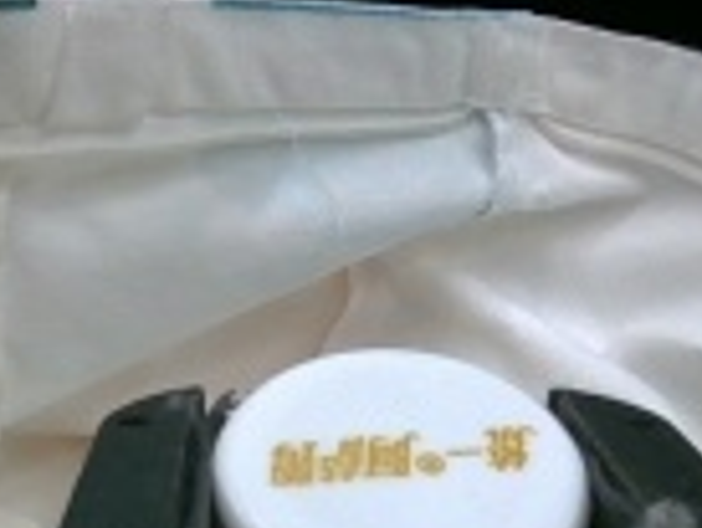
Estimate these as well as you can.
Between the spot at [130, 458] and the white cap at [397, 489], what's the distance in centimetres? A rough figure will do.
2
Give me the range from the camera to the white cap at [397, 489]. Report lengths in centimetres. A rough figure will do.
9
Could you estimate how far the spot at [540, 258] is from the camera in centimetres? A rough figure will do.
30
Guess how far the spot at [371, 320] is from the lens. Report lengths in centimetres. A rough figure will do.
31
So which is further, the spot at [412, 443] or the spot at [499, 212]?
spot at [499, 212]
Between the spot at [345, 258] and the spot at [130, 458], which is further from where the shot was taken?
spot at [345, 258]
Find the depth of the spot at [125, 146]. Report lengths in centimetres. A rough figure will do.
24
